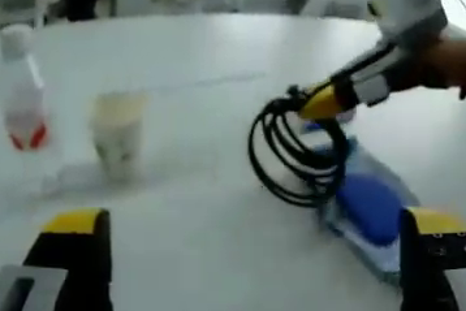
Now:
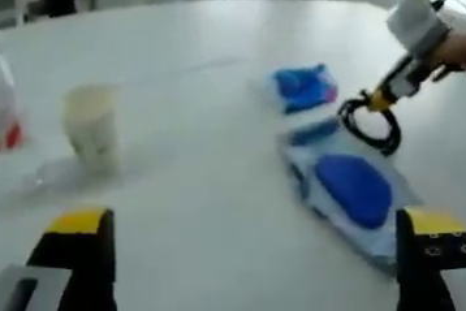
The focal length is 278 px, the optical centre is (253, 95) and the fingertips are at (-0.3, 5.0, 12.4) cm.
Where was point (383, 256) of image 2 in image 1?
[393, 272]
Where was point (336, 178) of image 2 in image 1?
[350, 196]
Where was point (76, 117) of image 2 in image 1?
[104, 123]
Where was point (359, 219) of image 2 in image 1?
[371, 236]
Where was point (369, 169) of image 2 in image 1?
[381, 187]
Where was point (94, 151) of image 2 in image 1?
[118, 157]
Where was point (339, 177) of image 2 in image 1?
[352, 194]
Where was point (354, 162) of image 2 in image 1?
[367, 180]
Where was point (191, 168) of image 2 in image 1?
[210, 179]
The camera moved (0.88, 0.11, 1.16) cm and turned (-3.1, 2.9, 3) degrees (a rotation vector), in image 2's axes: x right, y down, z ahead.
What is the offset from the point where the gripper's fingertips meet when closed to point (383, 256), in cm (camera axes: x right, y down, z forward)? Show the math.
In image 1: (393, 272)
Lens distortion: too large to triangulate
Estimated depth ≈ 20.0 cm
Right of the camera ≈ 11.7 cm
Down from the camera ≈ 14.6 cm
Offset = (right, down, depth) - fingertips = (11.7, 14.6, 20.0) - (-0.3, 5.0, 12.4) = (12.0, 9.6, 7.6) cm
Is that point where the fingertips would close? no
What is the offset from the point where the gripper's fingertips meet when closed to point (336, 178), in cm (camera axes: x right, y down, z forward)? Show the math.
In image 1: (350, 196)
Lens distortion: too large to triangulate
Estimated depth ≈ 29.1 cm
Right of the camera ≈ 9.3 cm
Down from the camera ≈ 9.3 cm
Offset = (right, down, depth) - fingertips = (9.3, 9.3, 29.1) - (-0.3, 5.0, 12.4) = (9.6, 4.3, 16.7) cm
Is that point where the fingertips would close? no
